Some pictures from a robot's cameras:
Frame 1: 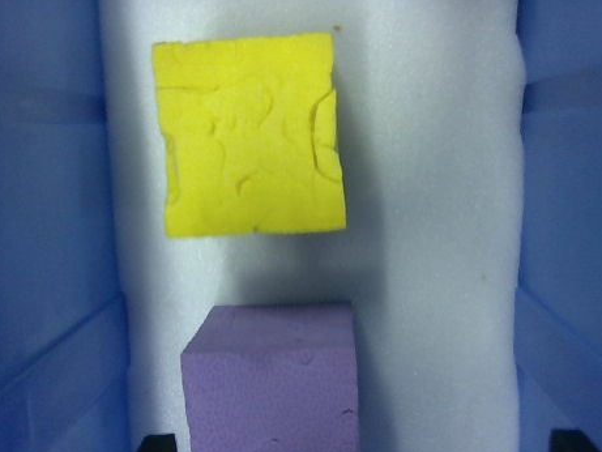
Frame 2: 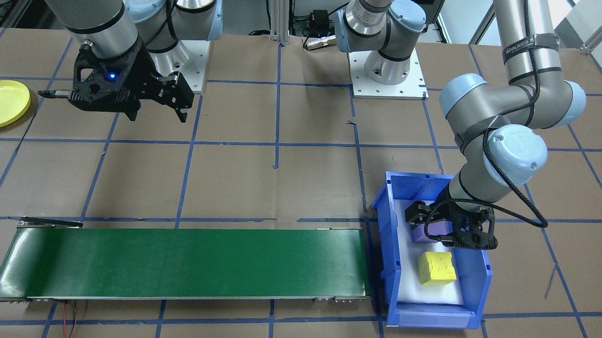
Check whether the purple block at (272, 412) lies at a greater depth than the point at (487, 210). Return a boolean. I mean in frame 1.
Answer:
false
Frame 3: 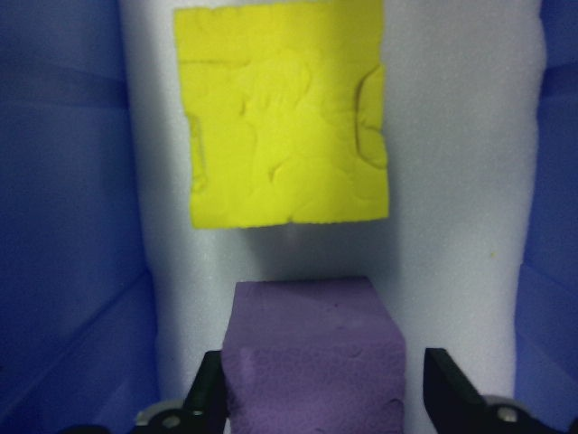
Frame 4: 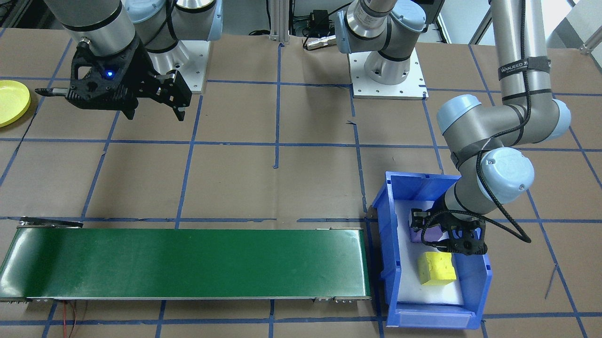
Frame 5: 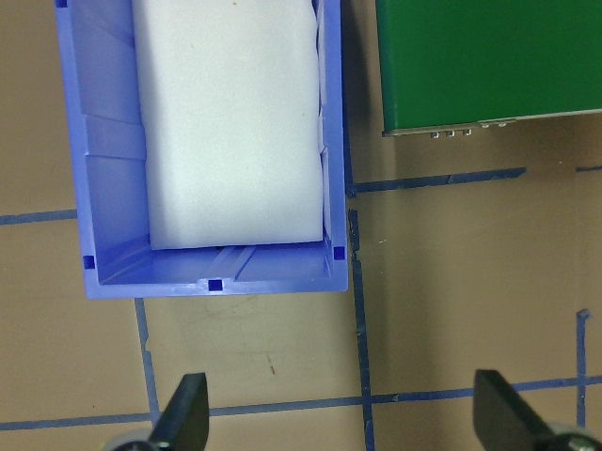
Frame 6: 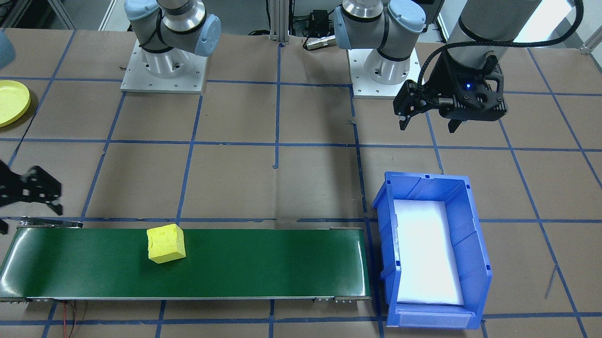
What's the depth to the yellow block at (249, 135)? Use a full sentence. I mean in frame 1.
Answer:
The distance between the camera and the yellow block at (249, 135) comes out to 0.193 metres.
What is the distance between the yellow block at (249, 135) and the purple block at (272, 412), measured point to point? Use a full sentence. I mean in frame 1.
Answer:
The vector from the yellow block at (249, 135) to the purple block at (272, 412) has a length of 0.093 metres.
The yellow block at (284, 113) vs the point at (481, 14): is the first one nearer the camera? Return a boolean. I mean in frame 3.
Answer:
true
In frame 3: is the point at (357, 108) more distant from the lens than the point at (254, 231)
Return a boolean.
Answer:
false
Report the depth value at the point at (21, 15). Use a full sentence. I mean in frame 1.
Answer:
The picture puts the point at (21, 15) at a depth of 0.193 metres.
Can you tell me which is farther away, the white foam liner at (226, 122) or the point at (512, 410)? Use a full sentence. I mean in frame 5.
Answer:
Between the white foam liner at (226, 122) and the point at (512, 410), the more distant from the lens is the white foam liner at (226, 122).
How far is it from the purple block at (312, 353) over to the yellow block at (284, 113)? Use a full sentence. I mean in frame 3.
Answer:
The actual distance between the purple block at (312, 353) and the yellow block at (284, 113) is close to 0.073 metres.
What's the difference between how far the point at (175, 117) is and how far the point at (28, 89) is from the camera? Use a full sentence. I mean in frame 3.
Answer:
The distance from the camera to the point at (175, 117) exceeds that to the point at (28, 89) by 0.060 metres.
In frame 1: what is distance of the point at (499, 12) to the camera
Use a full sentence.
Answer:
The distance between the camera and the point at (499, 12) comes out to 0.239 metres.
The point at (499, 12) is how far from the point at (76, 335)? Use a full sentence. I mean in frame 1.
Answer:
As the crow flies, the point at (76, 335) to the point at (499, 12) is 0.204 metres.
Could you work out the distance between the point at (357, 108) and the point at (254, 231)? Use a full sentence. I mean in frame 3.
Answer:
The actual distance between the point at (357, 108) and the point at (254, 231) is close to 0.086 metres.
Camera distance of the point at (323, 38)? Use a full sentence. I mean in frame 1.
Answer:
The distance from the camera to the point at (323, 38) is 0.188 metres.
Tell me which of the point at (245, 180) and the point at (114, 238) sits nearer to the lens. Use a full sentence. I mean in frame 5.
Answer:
Checking the point at (245, 180) against the point at (114, 238), the one with less depth is the point at (114, 238).
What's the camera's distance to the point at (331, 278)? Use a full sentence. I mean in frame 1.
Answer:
From where the picture was taken, the point at (331, 278) is about 0.258 metres away.
